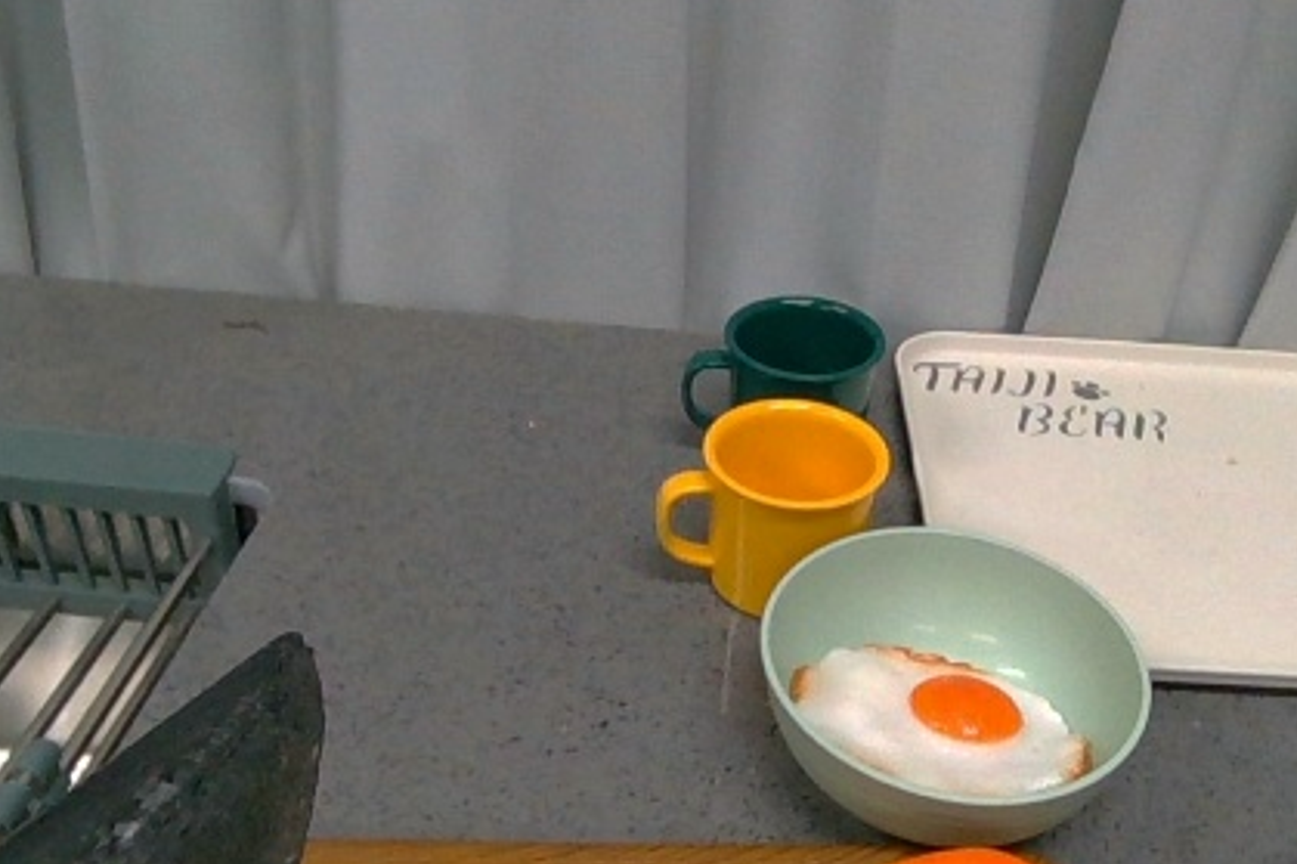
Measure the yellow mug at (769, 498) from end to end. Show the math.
True size: about 9.0 cm
Edges: (710, 572), (841, 410)
Apparent size = sqrt((841 - 710)^2 + (572 - 410)^2) = 208 px
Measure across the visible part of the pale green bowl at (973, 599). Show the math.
True size: about 13.3 cm
Edges: (769, 685), (1149, 685)
Apparent size = 1149 - 769 = 380 px
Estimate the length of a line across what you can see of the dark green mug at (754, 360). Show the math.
True size: about 9.6 cm
Edges: (685, 368), (882, 348)
Apparent size = sqrt((882 - 685)^2 + (368 - 348)^2) = 198 px
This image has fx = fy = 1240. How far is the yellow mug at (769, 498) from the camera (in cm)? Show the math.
Distance = focal length * true size / apparent size = 1240 * 9.0 / 208 = 53.7 cm
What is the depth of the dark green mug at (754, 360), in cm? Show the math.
Distance = focal length * true size / apparent size = 1240 * 9.6 / 198 = 60.1 cm
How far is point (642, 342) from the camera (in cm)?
72.5
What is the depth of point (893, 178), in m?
0.672
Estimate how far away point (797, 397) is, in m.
0.559
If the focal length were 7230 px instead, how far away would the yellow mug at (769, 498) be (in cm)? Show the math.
Distance = focal length * true size / apparent size = 7230 * 9.0 / 208 = 312.8 cm
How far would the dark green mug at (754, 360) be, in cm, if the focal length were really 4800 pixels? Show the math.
Distance = focal length * true size / apparent size = 4800 * 9.6 / 198 = 232.7 cm
